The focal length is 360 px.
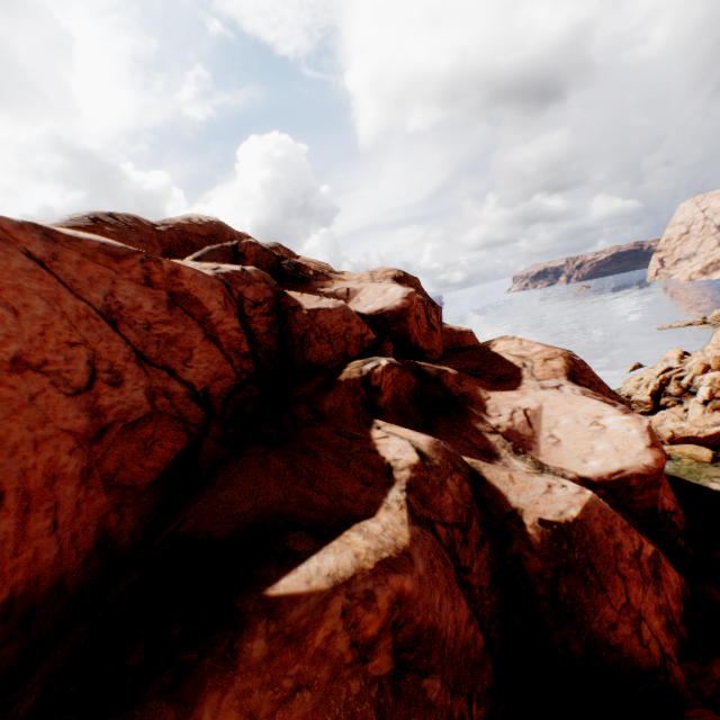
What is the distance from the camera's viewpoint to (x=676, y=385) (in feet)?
135

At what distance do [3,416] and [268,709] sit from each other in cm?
906

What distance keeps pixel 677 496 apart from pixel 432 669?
27555mm

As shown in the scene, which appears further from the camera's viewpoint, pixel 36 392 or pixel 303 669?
pixel 36 392

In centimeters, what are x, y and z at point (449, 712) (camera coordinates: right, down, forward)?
(211, 831, 848)

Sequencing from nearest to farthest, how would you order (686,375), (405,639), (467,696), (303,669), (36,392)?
(303,669) < (405,639) < (467,696) < (36,392) < (686,375)

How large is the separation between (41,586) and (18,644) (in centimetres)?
108

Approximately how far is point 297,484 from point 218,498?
2.40 metres

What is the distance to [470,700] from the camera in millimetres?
9508

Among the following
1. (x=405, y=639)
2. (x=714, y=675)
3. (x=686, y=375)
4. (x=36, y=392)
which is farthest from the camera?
(x=686, y=375)

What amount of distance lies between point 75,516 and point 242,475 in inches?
171

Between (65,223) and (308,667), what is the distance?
27.5 m

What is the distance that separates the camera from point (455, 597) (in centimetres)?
1003

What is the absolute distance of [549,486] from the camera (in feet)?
44.7

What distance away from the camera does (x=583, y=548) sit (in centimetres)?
1217

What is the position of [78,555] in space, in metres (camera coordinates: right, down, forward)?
(-7.18, 4.97, 9.17)

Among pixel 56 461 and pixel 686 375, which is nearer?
pixel 56 461

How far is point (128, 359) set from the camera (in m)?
13.7

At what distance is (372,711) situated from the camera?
7078 mm

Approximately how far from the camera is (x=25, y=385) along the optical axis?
9.89 metres

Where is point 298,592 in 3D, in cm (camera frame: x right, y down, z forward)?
(-119, 450, 697)

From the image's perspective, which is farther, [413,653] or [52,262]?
[52,262]

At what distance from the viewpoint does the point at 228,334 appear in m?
18.6
